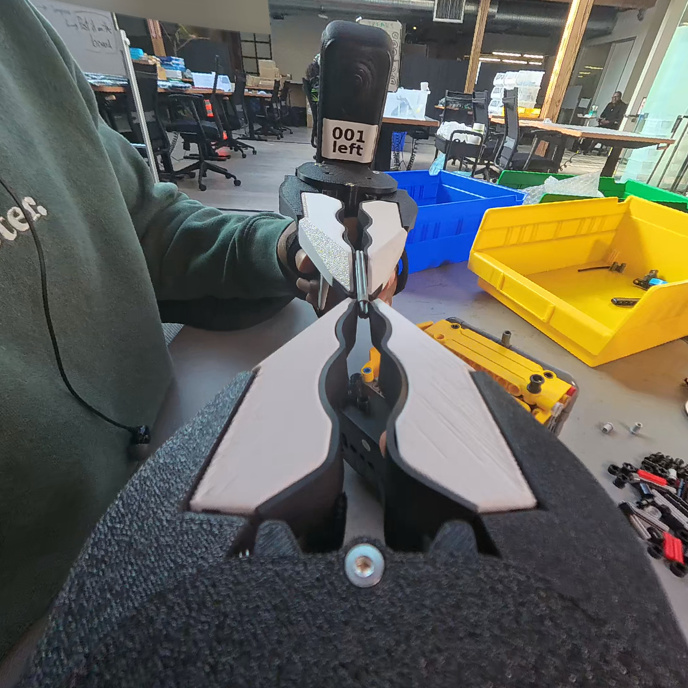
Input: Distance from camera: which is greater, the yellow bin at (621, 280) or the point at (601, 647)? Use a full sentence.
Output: Comparing the yellow bin at (621, 280) with the point at (601, 647), the object at greater depth is the yellow bin at (621, 280).
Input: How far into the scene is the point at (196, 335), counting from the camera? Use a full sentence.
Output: The camera's distance to the point at (196, 335) comes out to 38.1 centimetres.
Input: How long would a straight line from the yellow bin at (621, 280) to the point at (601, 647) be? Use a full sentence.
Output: The actual distance between the yellow bin at (621, 280) and the point at (601, 647) is close to 61.5 centimetres.
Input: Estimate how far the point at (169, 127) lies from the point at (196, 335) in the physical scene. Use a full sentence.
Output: The vector from the point at (196, 335) to the point at (169, 127) has a length of 407.3 centimetres.
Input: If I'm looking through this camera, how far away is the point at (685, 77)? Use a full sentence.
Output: The point at (685, 77) is at a depth of 407.7 centimetres.
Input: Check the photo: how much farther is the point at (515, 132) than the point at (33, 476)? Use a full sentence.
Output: Seen from the camera, the point at (515, 132) lies further off than the point at (33, 476) by about 286.0 centimetres.
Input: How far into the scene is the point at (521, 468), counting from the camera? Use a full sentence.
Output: The point at (521, 468) is at a depth of 6.8 centimetres.
